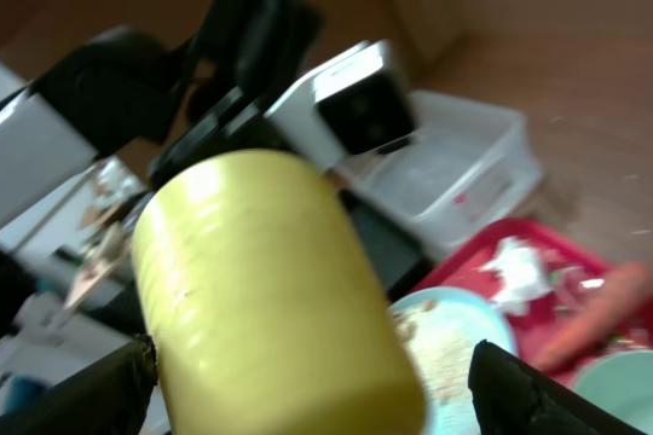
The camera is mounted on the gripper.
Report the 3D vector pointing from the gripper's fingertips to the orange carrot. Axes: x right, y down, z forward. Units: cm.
(26.6, 3.8, 24.2)
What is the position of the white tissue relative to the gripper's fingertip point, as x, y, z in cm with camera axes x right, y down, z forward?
(22.2, 1.8, 32.4)
